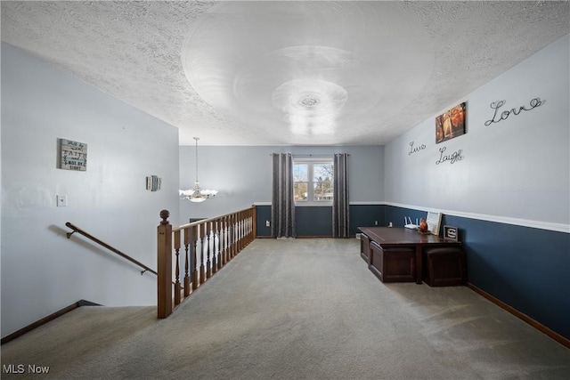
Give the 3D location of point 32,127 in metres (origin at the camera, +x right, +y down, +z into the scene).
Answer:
(-2.34, -0.58, 2.11)

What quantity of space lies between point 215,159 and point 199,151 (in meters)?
0.50

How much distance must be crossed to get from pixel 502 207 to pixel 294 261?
9.50 feet

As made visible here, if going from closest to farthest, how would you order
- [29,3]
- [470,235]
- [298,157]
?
[29,3] < [470,235] < [298,157]

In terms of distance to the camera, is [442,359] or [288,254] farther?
[288,254]

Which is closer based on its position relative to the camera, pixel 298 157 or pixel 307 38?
pixel 307 38

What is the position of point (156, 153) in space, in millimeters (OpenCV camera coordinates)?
(-2258, -641, 3992)

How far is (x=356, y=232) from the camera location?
6.10 meters

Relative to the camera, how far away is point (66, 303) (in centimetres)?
236

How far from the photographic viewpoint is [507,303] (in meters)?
2.35

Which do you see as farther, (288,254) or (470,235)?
(288,254)

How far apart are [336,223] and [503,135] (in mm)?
3997

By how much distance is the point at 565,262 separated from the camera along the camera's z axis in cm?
187

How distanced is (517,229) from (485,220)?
0.40 m

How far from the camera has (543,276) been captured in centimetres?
202

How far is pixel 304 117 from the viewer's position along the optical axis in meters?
3.75

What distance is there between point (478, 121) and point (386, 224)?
367 cm

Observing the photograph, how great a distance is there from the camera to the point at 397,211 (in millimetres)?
5258

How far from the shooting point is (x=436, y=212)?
362cm

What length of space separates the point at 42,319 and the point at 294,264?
9.72ft

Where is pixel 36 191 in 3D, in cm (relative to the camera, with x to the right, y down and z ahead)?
(-234, 2, 214)

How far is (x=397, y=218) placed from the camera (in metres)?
5.26

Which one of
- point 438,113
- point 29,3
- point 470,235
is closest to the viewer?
point 29,3
